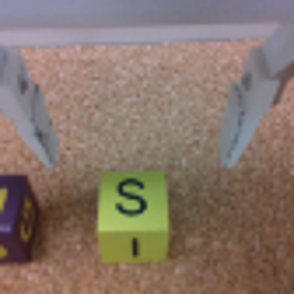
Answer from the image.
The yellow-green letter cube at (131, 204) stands 3.5 cm high.
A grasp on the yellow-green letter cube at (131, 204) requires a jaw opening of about 3.2 cm.
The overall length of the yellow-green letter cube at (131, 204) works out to 4.5 cm.
